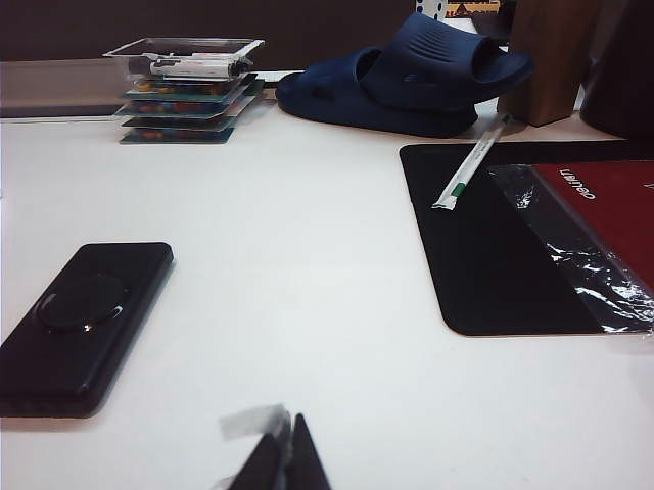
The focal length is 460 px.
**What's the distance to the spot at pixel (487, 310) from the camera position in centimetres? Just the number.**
30.1

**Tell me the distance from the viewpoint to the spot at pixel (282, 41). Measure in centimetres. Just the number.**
69.5

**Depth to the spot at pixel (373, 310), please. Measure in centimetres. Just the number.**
30.6

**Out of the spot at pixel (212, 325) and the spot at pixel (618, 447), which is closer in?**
spot at pixel (618, 447)

